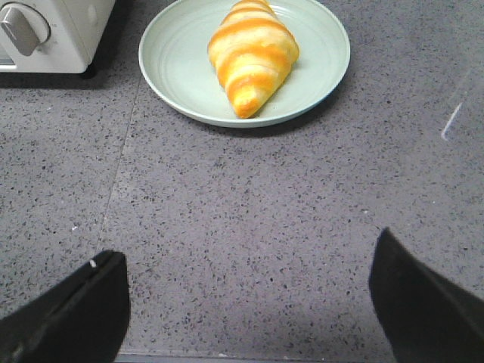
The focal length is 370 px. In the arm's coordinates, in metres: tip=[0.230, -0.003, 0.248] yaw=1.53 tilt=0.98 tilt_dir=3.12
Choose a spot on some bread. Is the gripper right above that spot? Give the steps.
Bread: at (252, 48)
Going straight down, the gripper lands at: (259, 356)
Error right in the picture ≈ 0.007 m
Error up in the picture ≈ 0.231 m
Picture right, in the arm's axes = (cos(yaw), sin(yaw)) = (cos(1.53), sin(1.53)) = (0.041, 0.999)
Picture up, in the arm's axes = (-sin(yaw), cos(yaw)) = (-0.999, 0.041)
Move = error right · picture right + error up · picture up = 0.007 · (0.041, 0.999) + 0.231 · (-0.999, 0.041) = (-0.230, 0.016) m
Target = tip + move = (0.230, -0.003) + (-0.230, 0.016) = (0.000, 0.013) m
Length of the move = √((-0.230)² + 0.016²) = 0.231 m
Lined up (within 0.02 m)? 0.231 ≥ 0.02, so no
